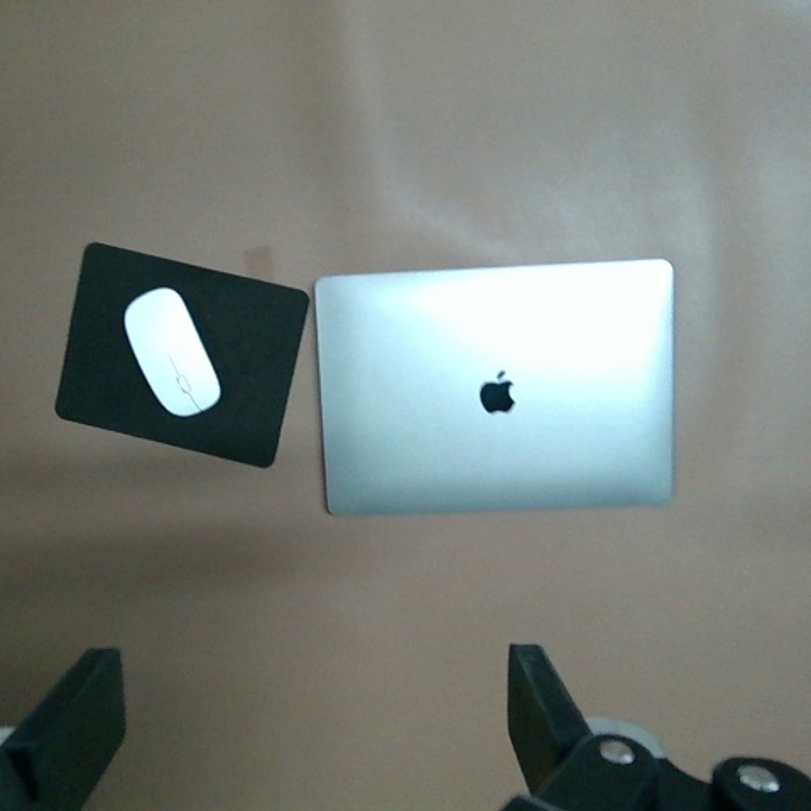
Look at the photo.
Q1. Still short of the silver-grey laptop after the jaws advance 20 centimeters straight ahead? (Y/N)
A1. Y

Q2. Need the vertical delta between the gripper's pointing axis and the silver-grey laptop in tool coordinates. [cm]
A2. up by 4.8

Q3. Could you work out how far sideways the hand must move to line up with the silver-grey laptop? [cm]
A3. right by 12.0

